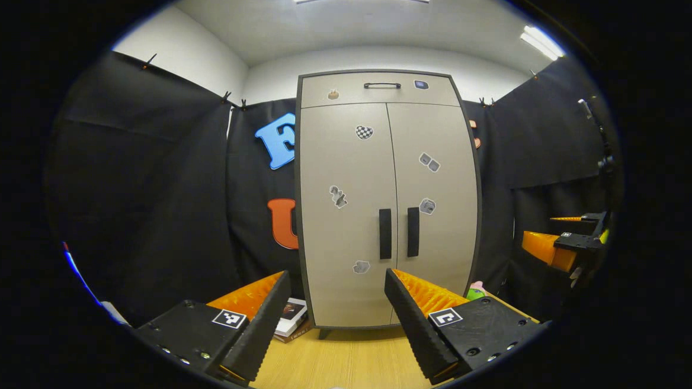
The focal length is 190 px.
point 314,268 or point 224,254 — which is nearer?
point 314,268

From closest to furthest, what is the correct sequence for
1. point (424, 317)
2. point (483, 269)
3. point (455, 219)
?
point (424, 317) → point (455, 219) → point (483, 269)

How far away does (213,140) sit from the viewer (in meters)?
0.777

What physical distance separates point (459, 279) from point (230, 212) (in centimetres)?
108.9

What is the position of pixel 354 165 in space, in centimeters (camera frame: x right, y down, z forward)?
(2.2, -8.5, 48.4)

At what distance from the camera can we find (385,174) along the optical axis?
0.482 metres

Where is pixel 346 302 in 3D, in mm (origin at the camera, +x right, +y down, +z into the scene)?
(3, 368, 484)

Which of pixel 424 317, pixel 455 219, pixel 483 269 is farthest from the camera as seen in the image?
pixel 483 269

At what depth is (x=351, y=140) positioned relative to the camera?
19.13 inches

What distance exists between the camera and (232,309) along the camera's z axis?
0.073 meters

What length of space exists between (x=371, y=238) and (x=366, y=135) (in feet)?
1.020

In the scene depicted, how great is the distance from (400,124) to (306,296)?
0.634 metres

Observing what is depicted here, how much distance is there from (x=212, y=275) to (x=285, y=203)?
0.587 meters

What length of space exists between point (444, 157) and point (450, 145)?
50mm

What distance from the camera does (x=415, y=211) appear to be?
0.469 metres

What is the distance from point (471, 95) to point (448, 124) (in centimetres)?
130.2

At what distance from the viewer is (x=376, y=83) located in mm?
486

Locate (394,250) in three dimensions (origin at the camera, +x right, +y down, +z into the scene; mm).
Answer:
(132, 170, 478)

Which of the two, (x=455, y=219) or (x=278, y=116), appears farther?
(x=278, y=116)

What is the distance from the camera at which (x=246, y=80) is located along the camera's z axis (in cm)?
139.0

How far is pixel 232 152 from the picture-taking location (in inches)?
35.93

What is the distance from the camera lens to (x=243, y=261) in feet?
2.950

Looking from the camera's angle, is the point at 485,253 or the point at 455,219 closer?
the point at 455,219
